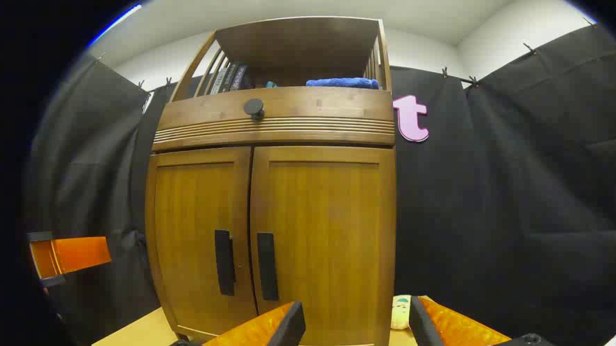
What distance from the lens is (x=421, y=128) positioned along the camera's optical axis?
3.482 ft

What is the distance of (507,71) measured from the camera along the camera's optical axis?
2.478ft

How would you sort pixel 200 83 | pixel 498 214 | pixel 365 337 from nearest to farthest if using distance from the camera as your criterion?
pixel 365 337, pixel 200 83, pixel 498 214

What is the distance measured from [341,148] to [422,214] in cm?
79.7

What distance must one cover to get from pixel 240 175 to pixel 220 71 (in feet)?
1.878

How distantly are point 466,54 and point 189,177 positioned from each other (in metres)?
2.033

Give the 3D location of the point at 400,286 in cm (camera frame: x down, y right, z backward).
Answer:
(64.4, 44.7, -90.8)

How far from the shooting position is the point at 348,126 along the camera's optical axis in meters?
0.426

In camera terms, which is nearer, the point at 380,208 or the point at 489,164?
the point at 380,208

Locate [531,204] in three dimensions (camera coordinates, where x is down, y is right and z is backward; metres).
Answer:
(0.106, 0.952, -0.591)

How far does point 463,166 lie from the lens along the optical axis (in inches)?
38.80

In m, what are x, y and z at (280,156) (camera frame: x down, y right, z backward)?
(-0.035, -0.051, -0.414)

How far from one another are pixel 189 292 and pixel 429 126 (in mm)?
1286

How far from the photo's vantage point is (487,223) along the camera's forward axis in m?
0.844

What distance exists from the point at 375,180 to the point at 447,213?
2.700ft

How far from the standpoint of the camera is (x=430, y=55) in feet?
4.513

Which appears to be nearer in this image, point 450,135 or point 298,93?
point 298,93

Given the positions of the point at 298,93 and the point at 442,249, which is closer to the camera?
the point at 298,93

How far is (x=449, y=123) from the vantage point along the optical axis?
105.5 centimetres

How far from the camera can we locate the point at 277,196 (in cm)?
40.0

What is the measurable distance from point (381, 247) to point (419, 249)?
2.458 ft

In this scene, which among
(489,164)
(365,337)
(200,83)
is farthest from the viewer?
(489,164)

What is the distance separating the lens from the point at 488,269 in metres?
0.742
